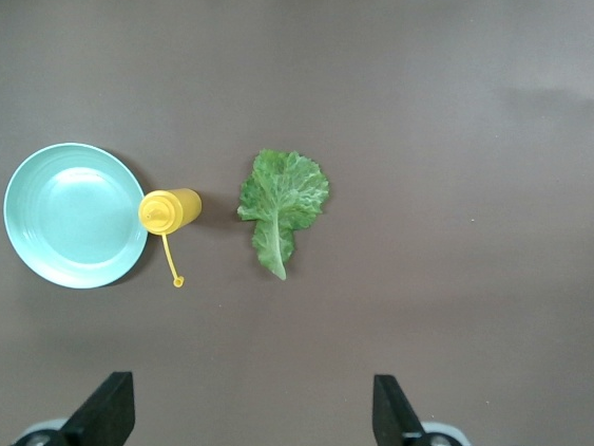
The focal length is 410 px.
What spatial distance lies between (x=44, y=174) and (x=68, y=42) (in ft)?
0.59

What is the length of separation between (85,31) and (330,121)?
34.8cm

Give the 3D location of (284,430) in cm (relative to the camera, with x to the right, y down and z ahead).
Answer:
(-2.0, 32.0, 61.7)

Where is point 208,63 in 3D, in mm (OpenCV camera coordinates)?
(-119, -213, 549)

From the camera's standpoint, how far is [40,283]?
0.58 metres

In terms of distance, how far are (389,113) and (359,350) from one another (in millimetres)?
342

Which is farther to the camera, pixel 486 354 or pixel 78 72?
pixel 486 354

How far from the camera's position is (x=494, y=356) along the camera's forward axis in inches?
24.03

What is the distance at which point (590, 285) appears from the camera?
0.60 metres

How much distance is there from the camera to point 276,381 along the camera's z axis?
0.61 m

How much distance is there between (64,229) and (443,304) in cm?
55.5

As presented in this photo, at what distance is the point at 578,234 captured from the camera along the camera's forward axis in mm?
590

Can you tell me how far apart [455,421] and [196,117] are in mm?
591

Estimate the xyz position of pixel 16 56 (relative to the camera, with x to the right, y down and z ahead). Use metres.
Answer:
(-0.378, -0.224, 0.541)

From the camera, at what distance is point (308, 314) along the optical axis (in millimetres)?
596

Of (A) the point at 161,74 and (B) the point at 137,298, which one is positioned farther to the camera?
(B) the point at 137,298

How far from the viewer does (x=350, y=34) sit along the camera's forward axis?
1.803 ft

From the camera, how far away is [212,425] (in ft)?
2.01

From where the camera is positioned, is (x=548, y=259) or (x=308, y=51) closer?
(x=308, y=51)

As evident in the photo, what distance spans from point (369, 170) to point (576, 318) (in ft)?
1.25

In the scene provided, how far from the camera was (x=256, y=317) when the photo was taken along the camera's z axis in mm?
594
